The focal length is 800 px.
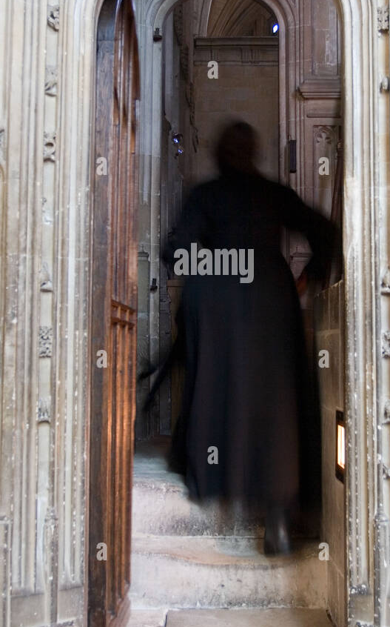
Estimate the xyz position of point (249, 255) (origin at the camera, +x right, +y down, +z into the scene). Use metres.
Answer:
(0.37, -0.39, 5.37)

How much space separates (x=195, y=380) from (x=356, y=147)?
218 centimetres

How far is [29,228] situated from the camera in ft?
11.9

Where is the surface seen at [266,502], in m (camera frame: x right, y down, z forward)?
(0.45, 1.19, 5.08)

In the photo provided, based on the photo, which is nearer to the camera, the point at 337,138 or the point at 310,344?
the point at 310,344

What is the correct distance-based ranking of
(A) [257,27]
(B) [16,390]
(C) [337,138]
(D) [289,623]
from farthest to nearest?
(A) [257,27] → (C) [337,138] → (D) [289,623] → (B) [16,390]

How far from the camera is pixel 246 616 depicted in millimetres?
4804

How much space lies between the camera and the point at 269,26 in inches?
603

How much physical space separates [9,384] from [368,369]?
160 centimetres

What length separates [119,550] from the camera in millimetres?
4581

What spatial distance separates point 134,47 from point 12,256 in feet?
6.81

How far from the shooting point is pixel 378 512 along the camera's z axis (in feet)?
11.6

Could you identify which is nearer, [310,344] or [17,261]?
[17,261]

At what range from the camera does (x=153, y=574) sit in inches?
197

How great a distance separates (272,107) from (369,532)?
26.4 feet

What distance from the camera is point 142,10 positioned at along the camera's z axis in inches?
297

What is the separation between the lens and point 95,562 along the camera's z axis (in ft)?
12.8

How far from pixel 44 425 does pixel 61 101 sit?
1.48 meters

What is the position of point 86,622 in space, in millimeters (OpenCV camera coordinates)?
(-505, 1435, 3774)

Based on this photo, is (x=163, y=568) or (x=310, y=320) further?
(x=310, y=320)

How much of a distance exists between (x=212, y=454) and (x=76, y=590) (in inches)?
65.5

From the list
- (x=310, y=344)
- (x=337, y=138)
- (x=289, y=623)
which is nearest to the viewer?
(x=289, y=623)

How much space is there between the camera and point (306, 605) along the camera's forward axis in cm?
495
